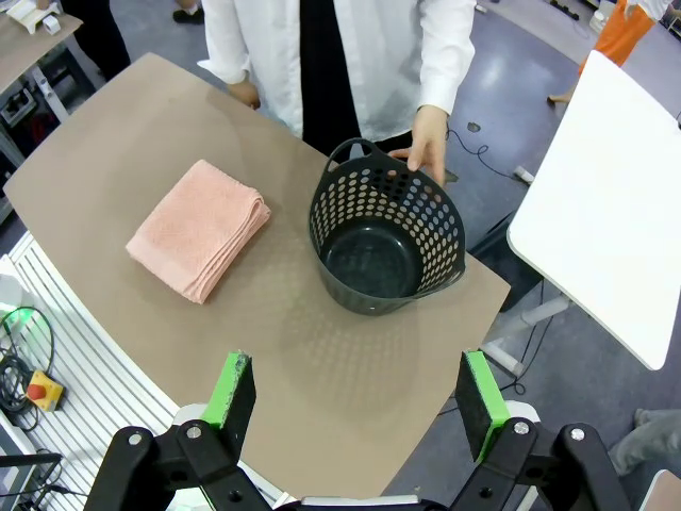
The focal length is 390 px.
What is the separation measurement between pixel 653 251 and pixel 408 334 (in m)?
0.82

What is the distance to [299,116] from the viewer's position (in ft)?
2.70

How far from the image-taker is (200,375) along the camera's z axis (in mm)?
659

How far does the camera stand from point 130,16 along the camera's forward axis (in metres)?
2.29

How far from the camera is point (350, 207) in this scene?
0.71 metres

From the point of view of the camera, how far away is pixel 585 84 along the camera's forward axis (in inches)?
42.96

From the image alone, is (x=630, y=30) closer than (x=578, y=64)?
Yes

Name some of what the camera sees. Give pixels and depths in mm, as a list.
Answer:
- basket (388, 226): 769 mm
- towel (199, 228): 701 mm

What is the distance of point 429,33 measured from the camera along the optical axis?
2.126ft

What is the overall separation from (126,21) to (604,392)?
4101mm

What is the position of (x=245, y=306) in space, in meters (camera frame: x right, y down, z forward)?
(-0.185, 0.082, 0.714)

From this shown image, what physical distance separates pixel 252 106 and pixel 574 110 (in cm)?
99.1

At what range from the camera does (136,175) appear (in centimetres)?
79.4

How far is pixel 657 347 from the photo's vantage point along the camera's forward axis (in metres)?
0.77

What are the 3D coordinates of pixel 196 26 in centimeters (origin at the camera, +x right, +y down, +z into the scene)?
(-104.6, -169.4, 225.3)

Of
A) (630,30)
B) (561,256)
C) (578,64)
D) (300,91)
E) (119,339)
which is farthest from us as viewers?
(578,64)

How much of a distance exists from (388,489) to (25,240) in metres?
1.65

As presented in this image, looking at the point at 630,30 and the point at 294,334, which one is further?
the point at 630,30
